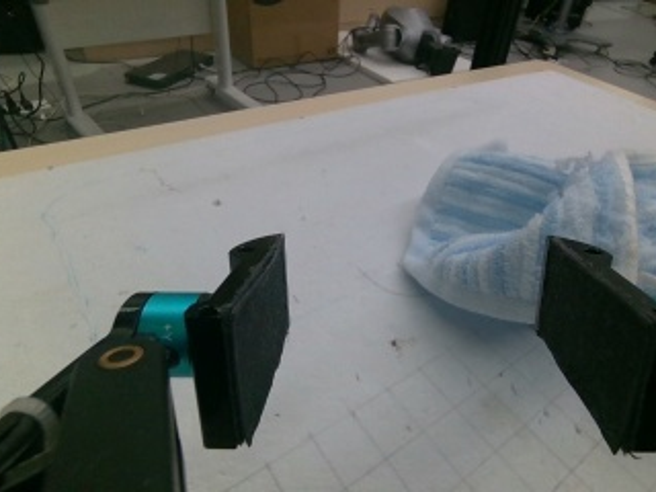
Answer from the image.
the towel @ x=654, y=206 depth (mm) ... 208
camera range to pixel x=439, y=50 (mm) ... 2269
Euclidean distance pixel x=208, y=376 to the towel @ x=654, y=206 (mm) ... 232
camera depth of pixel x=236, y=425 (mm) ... 74
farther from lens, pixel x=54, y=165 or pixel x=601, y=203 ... pixel x=54, y=165
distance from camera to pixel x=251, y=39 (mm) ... 2247
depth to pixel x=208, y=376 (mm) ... 73
